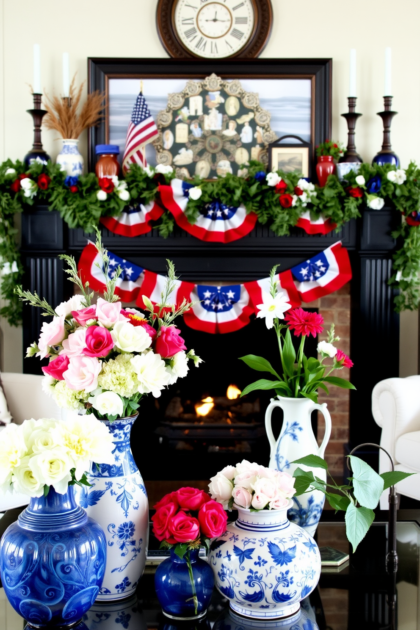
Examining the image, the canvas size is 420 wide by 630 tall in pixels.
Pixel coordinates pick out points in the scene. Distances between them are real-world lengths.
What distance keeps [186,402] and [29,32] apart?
7.20ft

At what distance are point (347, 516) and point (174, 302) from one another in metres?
2.11

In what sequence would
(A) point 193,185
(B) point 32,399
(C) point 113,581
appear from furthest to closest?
(A) point 193,185, (B) point 32,399, (C) point 113,581

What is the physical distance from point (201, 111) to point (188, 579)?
264cm

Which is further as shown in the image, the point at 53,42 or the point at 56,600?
the point at 53,42

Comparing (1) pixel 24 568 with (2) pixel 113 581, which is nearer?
(1) pixel 24 568

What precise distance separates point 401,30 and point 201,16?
1.09 meters

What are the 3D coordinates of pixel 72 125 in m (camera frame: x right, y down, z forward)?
(-0.71, -0.98, 3.08)

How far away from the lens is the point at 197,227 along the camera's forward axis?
3025mm

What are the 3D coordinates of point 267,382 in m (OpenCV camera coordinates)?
(0.13, 0.16, 1.39)

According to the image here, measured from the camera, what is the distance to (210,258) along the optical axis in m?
3.13

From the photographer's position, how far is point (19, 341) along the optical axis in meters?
3.34

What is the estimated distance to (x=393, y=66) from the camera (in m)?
3.26

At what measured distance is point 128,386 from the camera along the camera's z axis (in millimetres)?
1044

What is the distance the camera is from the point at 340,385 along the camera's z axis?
1.42m

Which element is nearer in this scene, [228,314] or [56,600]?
[56,600]

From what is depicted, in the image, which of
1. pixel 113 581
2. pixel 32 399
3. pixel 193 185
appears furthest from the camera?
pixel 193 185

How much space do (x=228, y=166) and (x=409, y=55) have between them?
1.17 metres

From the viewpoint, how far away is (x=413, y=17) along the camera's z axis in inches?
128

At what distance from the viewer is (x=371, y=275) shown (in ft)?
10.2

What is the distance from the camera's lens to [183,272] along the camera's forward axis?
3141 millimetres

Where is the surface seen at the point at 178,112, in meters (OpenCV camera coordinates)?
(-0.17, -1.08, 3.20)

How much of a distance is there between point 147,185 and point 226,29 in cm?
99
